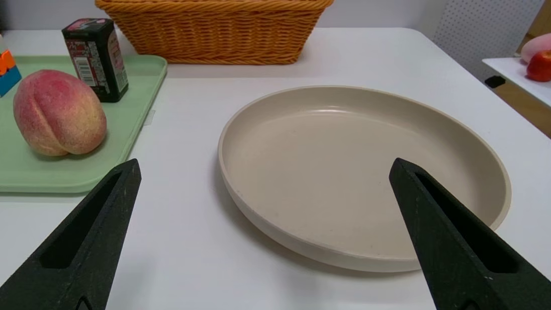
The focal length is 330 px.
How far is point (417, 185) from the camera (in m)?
0.11
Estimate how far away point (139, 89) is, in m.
0.40
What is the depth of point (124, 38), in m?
0.54
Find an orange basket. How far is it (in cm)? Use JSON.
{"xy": [205, 31], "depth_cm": 41.5}
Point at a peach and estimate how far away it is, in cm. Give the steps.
Position in the image: (60, 117)
Edges: (60, 71), (60, 155)
Size in pixels = 155 - 71 = 84 px
Actual size ~ 7.0 cm
Distance = focal length * actual size / size in pixels = 330 * 7.0 / 84 = 27.5 cm
